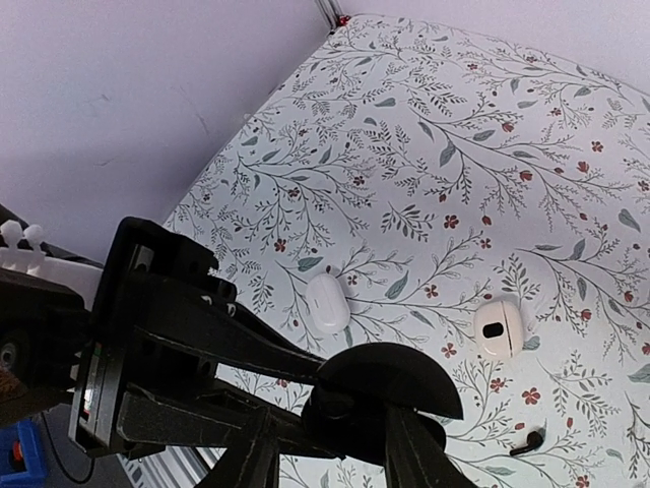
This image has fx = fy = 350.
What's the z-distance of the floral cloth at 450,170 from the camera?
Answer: around 38.1 cm
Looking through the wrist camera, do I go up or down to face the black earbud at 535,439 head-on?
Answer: down
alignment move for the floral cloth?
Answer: 14.5 cm right; 0.0 cm up
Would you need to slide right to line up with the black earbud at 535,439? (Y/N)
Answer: Y
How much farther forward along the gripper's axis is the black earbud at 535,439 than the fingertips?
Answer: around 7.4 cm
